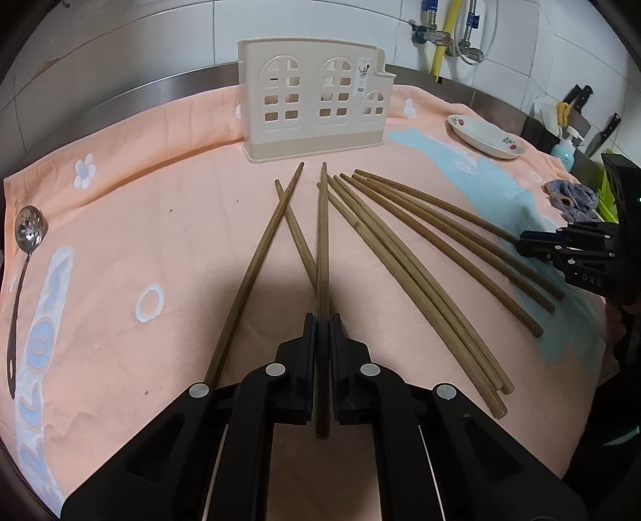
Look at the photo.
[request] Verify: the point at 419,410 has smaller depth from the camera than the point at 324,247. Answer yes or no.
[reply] Yes.
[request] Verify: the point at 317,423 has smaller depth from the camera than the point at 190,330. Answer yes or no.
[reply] Yes.
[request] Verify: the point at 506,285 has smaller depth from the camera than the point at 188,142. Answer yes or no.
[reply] Yes.
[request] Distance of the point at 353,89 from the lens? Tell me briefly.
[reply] The point at 353,89 sits about 234 mm away.
